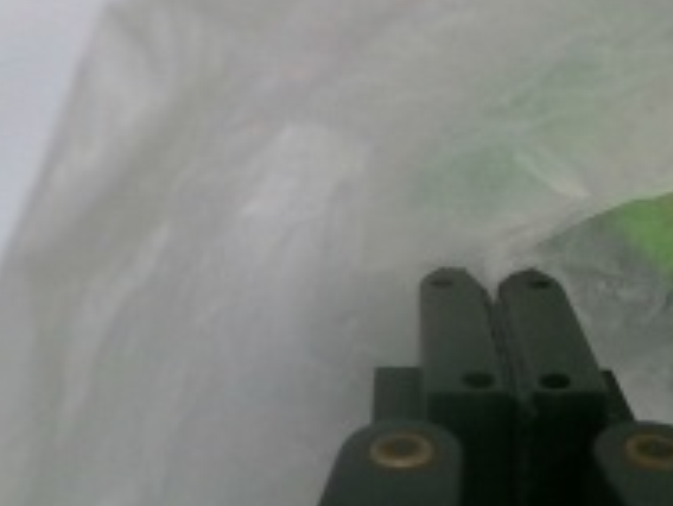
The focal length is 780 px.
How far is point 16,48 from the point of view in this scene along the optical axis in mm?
127

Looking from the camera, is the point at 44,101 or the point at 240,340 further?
the point at 44,101

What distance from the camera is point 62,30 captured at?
5.07 inches

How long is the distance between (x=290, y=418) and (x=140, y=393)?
19mm

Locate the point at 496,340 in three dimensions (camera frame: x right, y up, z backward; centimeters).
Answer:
(1.9, -1.0, -8.7)

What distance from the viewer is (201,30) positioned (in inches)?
4.43

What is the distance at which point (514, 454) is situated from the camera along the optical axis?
0.08 m

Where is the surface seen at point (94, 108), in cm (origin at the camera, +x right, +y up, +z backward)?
(-3.4, 2.0, -11.3)

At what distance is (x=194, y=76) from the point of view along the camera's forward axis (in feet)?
0.36

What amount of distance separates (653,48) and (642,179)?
0.02m

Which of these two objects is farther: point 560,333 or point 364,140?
point 364,140

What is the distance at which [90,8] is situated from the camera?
130mm

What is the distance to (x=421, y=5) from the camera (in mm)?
118

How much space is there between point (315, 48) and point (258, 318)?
4.1cm

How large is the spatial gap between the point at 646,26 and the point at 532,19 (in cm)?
2.0

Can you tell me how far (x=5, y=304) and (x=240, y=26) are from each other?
0.163 ft

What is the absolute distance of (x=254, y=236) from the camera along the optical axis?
0.346 feet

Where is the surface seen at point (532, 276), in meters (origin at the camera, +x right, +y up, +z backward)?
(0.026, -0.003, -0.099)

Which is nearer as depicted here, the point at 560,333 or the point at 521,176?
the point at 560,333

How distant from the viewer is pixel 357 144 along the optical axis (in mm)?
111

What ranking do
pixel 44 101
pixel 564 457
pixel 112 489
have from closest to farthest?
pixel 564 457
pixel 112 489
pixel 44 101

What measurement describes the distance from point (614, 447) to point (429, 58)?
67mm

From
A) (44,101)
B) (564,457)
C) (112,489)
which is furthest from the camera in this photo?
(44,101)
